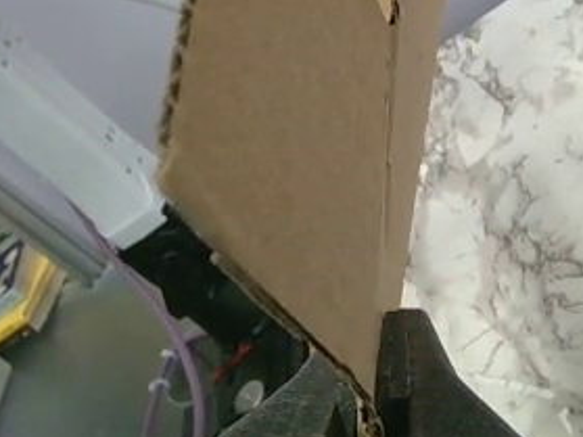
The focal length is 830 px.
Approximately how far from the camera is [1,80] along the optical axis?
55.7cm

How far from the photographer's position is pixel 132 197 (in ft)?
2.02

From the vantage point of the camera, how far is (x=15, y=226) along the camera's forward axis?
0.98m

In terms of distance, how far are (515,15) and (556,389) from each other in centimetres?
43.4

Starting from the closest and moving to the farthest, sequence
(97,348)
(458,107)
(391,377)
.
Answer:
(391,377), (458,107), (97,348)

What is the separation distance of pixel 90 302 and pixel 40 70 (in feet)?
1.50

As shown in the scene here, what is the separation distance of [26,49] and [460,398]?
1.747ft

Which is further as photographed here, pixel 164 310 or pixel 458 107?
pixel 458 107

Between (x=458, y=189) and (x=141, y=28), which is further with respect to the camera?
(x=141, y=28)

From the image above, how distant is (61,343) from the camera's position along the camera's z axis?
96.9 centimetres

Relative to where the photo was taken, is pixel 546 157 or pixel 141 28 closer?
pixel 546 157

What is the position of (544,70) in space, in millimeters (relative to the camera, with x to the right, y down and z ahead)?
(218, -129, 689)

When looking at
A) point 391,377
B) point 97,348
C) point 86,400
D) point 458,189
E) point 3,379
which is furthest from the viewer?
point 3,379

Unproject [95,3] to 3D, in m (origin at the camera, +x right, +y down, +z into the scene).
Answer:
(-0.194, -0.217, 0.865)

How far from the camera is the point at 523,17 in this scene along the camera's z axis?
767mm

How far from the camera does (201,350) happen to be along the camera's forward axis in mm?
763

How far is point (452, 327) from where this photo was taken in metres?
0.57

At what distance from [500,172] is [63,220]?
1.807ft

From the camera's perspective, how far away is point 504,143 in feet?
2.17

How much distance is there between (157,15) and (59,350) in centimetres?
38.4

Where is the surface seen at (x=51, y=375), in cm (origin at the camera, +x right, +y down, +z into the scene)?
(-25.5, 16.9, 93.3)

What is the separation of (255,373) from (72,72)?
0.41 m

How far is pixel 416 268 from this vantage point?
0.63 m
